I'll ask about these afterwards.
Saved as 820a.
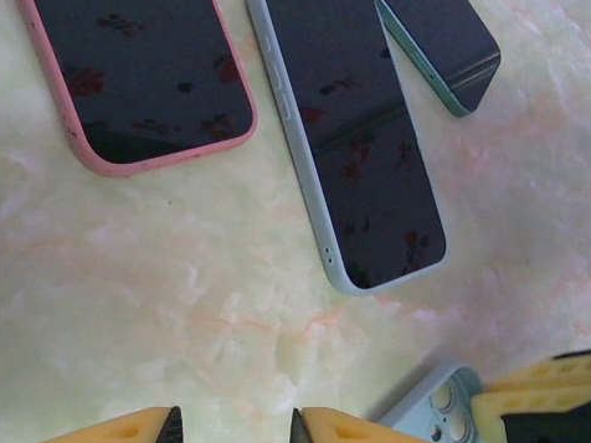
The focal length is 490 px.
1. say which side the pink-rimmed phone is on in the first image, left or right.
left
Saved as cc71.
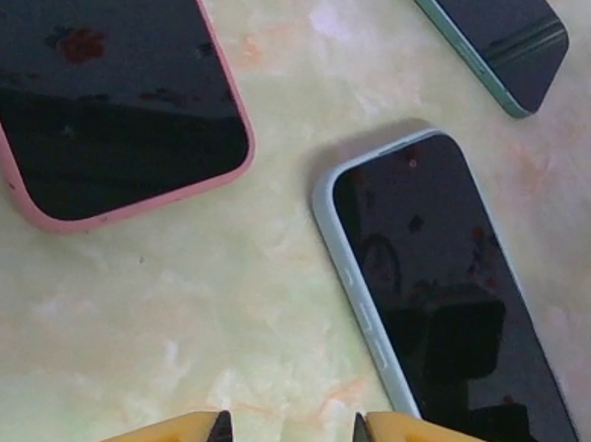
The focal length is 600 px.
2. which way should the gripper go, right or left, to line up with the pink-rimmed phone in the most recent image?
left
